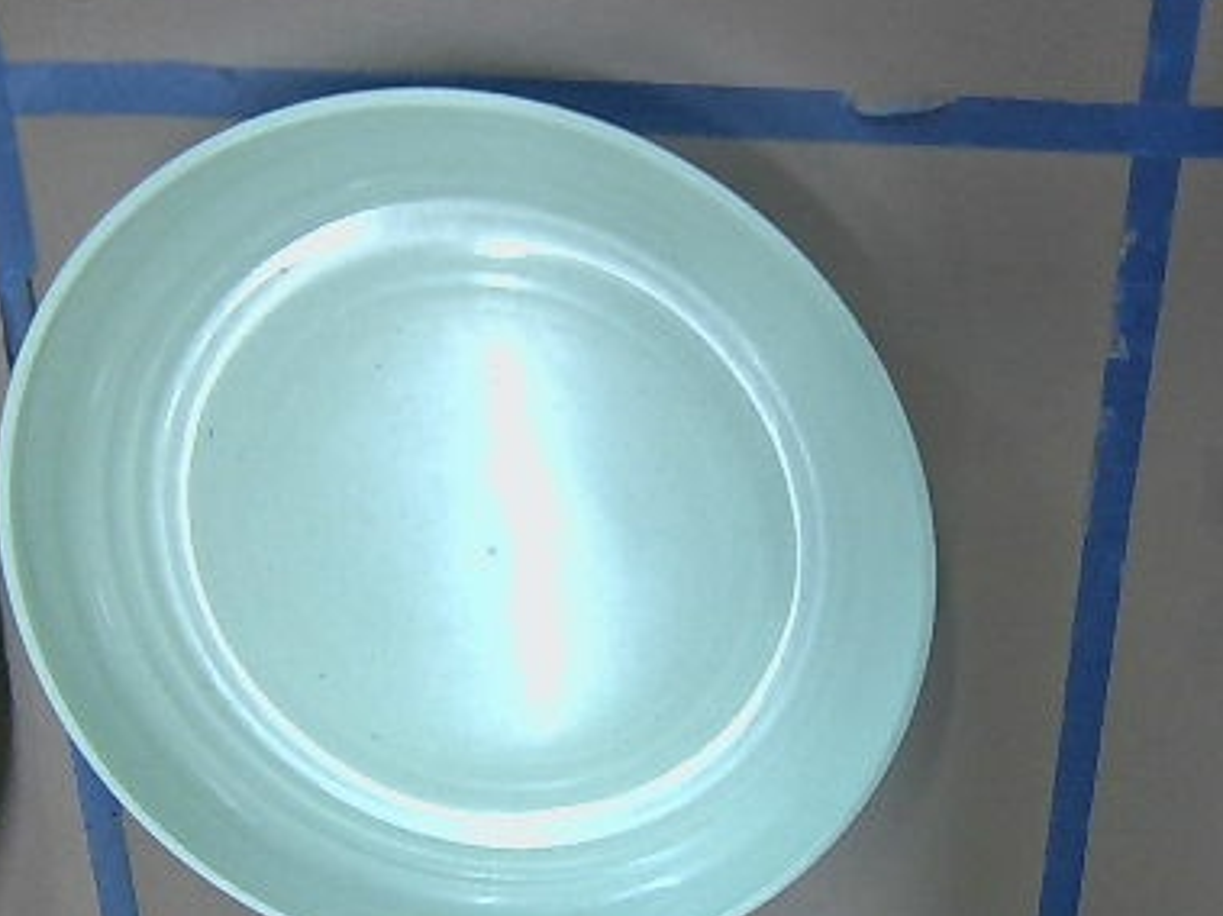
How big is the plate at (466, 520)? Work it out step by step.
Actual span: about 19.5 cm
Opposite edges: (129, 196), (802, 869)
Span in pixels = sqrt((802 - 129)^2 + (869 - 196)^2) = 952 px
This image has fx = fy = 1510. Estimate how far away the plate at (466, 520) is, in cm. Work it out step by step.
Distance = focal length * actual span / span in pixels = 1510 * 19.5 / 952 = 30.9 cm
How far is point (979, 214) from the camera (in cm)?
30.7
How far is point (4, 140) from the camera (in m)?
0.308
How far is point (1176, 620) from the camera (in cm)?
34.3
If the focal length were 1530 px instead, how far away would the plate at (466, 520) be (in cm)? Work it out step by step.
Distance = focal length * actual span / span in pixels = 1530 * 19.5 / 952 = 31.3 cm
